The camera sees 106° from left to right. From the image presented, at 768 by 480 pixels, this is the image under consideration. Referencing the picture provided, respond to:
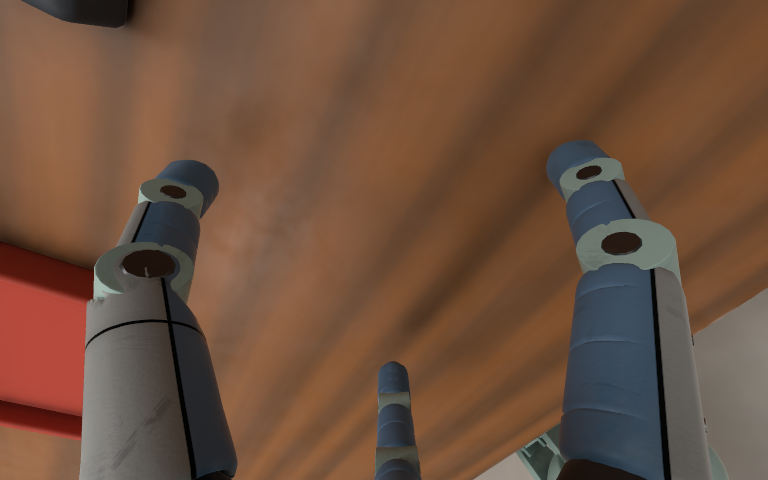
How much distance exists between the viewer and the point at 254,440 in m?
0.27

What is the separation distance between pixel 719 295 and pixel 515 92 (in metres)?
0.20

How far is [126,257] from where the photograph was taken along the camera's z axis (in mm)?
64

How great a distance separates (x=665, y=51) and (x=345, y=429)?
0.32 m

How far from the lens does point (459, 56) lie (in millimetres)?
118

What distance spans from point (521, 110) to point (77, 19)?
160mm

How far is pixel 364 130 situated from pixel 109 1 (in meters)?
0.09

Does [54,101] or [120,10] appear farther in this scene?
[54,101]

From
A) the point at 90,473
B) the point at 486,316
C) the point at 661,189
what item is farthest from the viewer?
the point at 486,316

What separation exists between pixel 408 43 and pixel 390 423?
163mm

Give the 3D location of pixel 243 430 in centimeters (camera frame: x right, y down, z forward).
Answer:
(-12.6, 17.1, 26.3)

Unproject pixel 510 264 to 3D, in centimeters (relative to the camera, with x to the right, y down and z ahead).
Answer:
(7.4, 1.4, 17.2)

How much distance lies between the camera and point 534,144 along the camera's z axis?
13.6 centimetres

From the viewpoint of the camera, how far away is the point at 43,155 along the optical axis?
5.31 inches

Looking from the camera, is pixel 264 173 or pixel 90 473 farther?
pixel 264 173

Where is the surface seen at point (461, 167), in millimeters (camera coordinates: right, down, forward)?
(37, -35, 141)

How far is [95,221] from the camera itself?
153 millimetres

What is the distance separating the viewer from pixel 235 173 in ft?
0.46

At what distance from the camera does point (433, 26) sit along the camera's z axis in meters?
0.11

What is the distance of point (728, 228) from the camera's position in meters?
0.16

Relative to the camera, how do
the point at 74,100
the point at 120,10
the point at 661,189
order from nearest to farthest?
1. the point at 120,10
2. the point at 74,100
3. the point at 661,189

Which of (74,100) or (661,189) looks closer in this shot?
(74,100)

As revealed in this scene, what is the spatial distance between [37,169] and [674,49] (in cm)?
28.4
